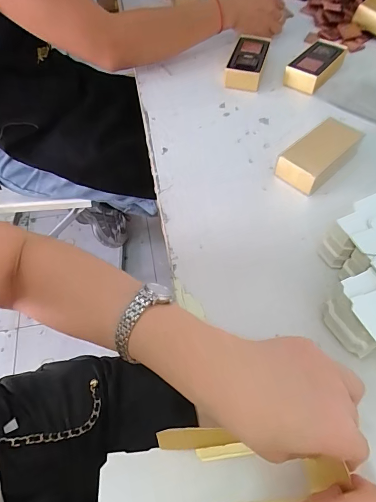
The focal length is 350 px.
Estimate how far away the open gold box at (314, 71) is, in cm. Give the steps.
Edges: (291, 88), (337, 44)
Physical span: about 10.6 cm
Span in pixels = sqrt((337 - 291)^2 + (88 - 44)^2) = 64 px
Distance from the camera = focal length * physical span / span in pixels = 350 * 10.6 / 64 = 58.0 cm
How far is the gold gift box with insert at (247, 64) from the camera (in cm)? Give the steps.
Edges: (253, 36), (238, 90)
Physical span: about 9.2 cm
Span in pixels = sqrt((253 - 238)^2 + (90 - 36)^2) = 56 px
Distance from the camera = focal length * physical span / span in pixels = 350 * 9.2 / 56 = 57.5 cm
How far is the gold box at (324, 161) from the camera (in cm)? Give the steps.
Edges: (287, 184), (348, 125)
Physical span: about 11.1 cm
Span in pixels = sqrt((348 - 287)^2 + (184 - 125)^2) = 85 px
Distance from the camera = focal length * physical span / span in pixels = 350 * 11.1 / 85 = 45.7 cm
